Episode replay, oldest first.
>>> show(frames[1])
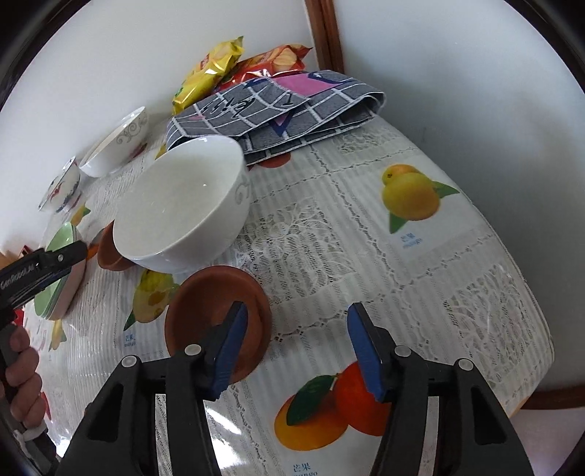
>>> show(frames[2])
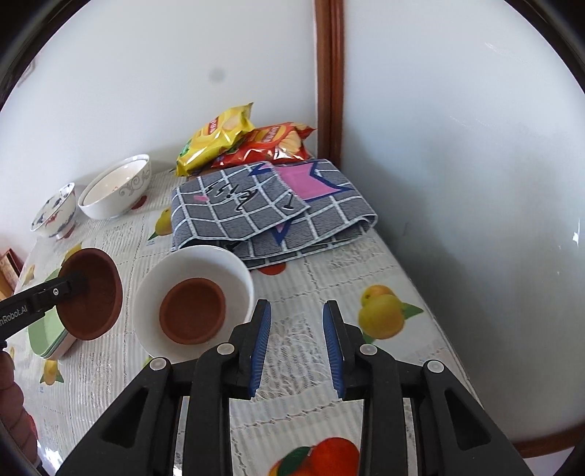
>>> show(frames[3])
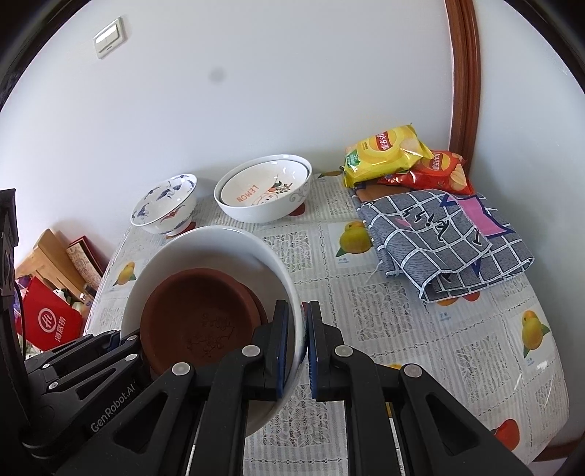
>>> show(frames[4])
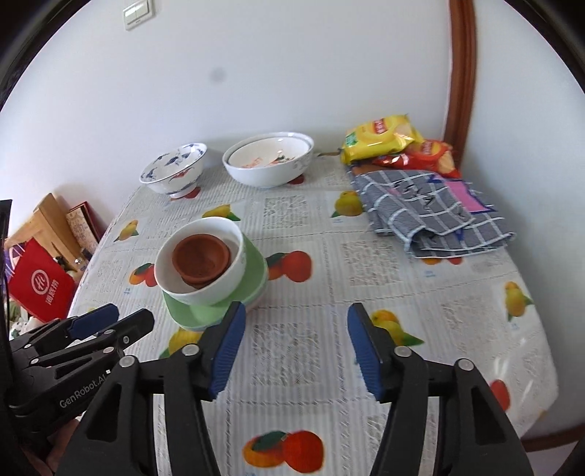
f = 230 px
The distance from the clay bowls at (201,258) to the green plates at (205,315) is 7.2 centimetres.
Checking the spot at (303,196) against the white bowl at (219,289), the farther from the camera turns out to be the spot at (303,196).
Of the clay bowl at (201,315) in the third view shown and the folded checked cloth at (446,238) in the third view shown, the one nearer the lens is the clay bowl.
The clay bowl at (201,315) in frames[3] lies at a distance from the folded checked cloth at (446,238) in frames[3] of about 33.6 centimetres.
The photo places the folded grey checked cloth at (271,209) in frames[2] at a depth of 29.8 centimetres.
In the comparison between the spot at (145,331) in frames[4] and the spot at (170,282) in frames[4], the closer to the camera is the spot at (145,331) in frames[4].
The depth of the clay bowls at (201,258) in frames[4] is 26.7 centimetres.
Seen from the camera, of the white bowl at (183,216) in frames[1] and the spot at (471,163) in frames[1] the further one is the spot at (471,163) in frames[1].
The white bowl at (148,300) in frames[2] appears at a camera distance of 18.3 centimetres.
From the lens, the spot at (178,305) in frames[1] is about 12.6 centimetres away.
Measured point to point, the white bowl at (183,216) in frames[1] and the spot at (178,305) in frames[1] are 8.9 centimetres apart.
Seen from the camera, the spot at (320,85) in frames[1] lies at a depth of 23.4 centimetres.
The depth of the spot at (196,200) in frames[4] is 45.8 centimetres.
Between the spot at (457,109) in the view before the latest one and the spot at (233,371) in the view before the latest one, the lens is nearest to the spot at (233,371) in the view before the latest one.
